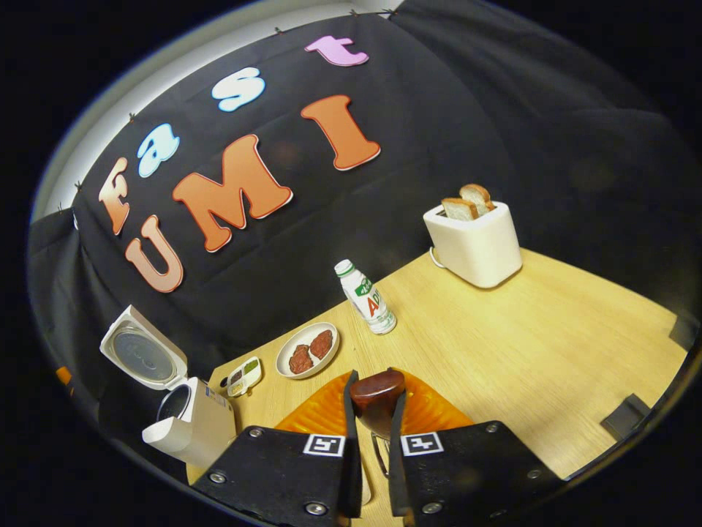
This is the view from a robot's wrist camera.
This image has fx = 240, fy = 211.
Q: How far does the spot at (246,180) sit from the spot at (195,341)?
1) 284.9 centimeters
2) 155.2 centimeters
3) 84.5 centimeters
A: 3) 84.5 centimeters
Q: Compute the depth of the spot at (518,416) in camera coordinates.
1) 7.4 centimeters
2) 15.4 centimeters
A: 2) 15.4 centimeters
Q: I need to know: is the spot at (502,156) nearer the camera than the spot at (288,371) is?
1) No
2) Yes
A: 1) No
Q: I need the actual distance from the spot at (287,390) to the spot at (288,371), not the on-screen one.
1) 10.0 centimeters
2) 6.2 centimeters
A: 2) 6.2 centimeters
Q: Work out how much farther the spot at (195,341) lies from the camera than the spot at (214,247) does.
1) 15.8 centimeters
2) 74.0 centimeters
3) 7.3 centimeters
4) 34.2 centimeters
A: 1) 15.8 centimeters
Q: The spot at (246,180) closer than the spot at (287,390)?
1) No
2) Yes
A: 1) No
